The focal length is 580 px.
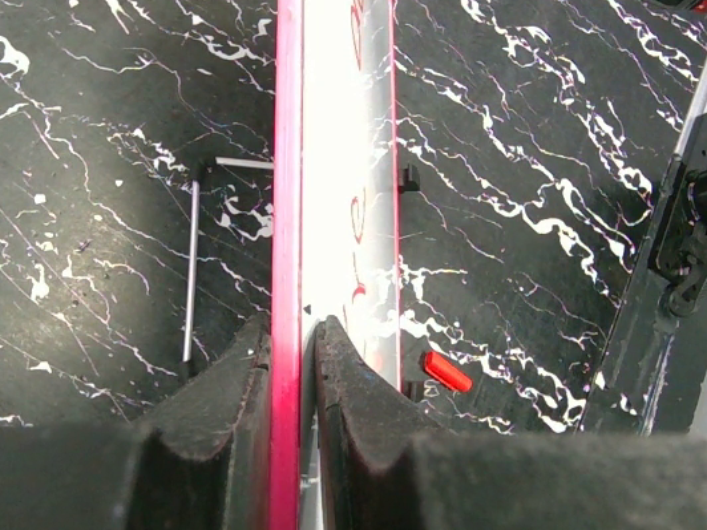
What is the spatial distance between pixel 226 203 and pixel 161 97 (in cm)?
8.4

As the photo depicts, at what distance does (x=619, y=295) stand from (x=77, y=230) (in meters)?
0.464

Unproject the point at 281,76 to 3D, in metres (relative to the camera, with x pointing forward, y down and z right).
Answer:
(0.130, -0.043, -0.017)

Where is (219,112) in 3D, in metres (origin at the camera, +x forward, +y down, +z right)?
(0.396, -0.108, -0.094)

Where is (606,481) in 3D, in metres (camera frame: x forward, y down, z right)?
(0.034, 0.012, 0.014)

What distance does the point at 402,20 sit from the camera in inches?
18.84

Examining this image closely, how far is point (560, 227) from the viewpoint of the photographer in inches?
20.69

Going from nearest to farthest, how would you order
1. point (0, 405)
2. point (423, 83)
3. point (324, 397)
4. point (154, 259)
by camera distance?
point (324, 397)
point (0, 405)
point (154, 259)
point (423, 83)

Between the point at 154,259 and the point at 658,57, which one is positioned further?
the point at 658,57

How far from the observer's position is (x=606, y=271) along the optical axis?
544 millimetres

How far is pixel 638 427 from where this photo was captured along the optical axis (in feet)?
1.752

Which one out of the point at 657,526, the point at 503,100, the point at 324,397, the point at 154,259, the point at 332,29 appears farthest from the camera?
the point at 503,100

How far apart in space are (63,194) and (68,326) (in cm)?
8.2

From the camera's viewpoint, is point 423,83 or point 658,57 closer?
point 423,83

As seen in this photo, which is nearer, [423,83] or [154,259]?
[154,259]

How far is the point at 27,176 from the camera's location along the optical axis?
0.335 meters

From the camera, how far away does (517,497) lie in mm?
33

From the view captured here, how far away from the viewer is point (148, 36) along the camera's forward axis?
38.0 cm

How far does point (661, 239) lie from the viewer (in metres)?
0.572

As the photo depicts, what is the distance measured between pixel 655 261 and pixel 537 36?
0.783 feet

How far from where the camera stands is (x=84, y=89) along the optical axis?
35.7 cm

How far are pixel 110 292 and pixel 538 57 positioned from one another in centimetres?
43.1

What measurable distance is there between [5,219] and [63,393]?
11.0 cm
